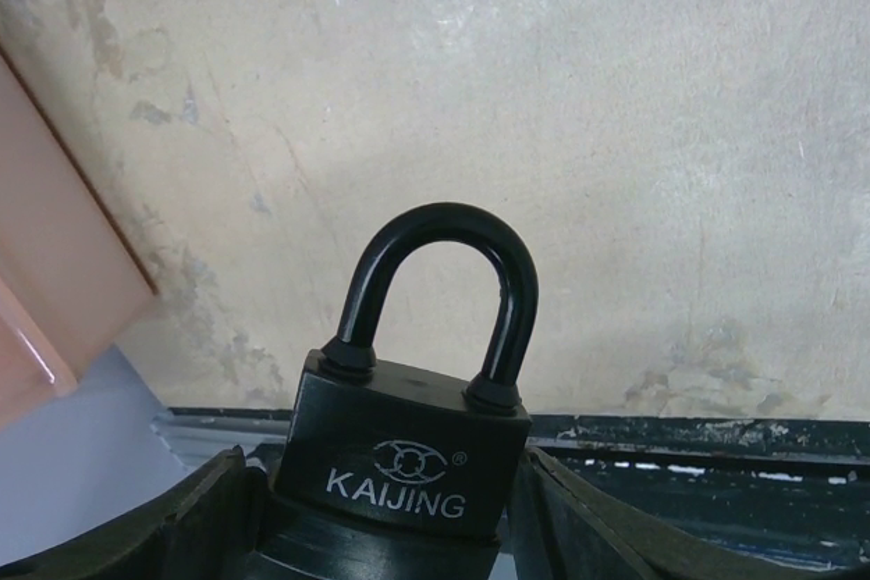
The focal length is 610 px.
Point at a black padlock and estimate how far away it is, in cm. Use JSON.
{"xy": [390, 486], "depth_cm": 13.1}
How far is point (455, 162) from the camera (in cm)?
30.0
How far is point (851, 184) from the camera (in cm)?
21.9
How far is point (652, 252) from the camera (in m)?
0.275
